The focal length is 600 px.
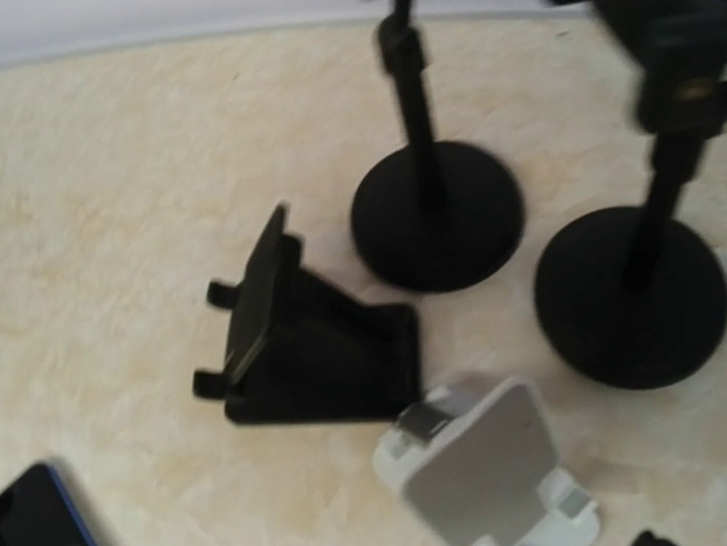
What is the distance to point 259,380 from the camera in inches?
13.61

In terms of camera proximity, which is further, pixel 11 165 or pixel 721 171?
pixel 11 165

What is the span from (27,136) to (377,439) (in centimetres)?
47.2

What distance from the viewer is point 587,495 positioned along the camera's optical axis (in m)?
0.256

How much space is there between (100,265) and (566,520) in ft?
1.184

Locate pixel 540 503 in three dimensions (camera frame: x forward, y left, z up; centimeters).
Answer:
(24.7, -7.8, -10.1)

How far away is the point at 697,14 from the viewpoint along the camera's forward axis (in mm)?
129

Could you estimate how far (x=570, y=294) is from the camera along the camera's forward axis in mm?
322

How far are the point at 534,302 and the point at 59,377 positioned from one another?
0.319 meters

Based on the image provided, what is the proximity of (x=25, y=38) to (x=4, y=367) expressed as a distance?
44.8 cm

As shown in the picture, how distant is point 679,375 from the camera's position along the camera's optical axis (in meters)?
0.290

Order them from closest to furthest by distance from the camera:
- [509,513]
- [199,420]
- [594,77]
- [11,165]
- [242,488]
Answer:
[509,513], [242,488], [199,420], [594,77], [11,165]

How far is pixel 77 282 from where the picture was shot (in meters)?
0.426

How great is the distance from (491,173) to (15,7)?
1.907 ft

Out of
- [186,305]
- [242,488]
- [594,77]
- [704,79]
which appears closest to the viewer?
[704,79]

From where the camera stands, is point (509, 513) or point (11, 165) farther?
point (11, 165)

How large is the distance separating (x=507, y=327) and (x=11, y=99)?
58.6 cm

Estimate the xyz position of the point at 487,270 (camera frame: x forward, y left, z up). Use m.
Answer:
(0.349, -0.073, 0.002)

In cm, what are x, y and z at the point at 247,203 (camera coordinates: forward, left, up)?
(42.8, 8.4, 5.1)

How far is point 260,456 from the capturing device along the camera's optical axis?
12.91 inches

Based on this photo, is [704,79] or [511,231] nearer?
[704,79]

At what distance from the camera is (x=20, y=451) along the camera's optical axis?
36.1 centimetres

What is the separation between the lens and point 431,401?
0.296 metres
